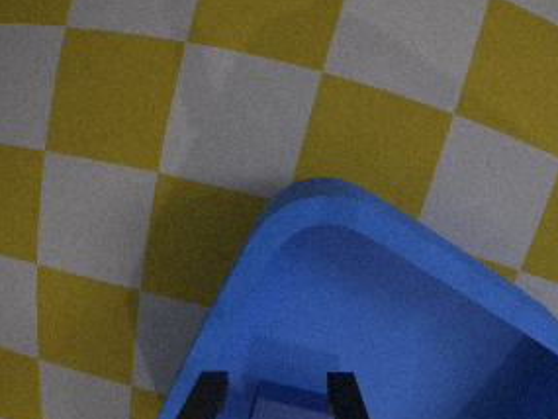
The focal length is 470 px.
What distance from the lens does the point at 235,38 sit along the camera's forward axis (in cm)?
14.9

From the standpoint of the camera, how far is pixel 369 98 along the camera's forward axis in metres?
0.152

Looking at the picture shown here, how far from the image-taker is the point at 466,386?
0.172 metres

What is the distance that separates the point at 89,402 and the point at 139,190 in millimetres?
102

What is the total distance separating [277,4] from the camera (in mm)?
146

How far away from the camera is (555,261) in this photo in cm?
16.0

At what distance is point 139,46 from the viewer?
0.151 m

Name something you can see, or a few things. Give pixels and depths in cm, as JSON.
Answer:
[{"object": "tray", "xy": [402, 349], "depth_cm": 16.9}, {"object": "block", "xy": [290, 416], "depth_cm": 16.4}]

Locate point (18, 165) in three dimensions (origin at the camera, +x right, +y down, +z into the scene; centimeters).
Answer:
(-10.0, -2.1, 16.3)

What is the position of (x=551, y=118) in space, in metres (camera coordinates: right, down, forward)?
(0.096, -0.037, 0.148)

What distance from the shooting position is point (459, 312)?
6.47 inches

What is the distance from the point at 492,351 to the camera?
16.8 cm
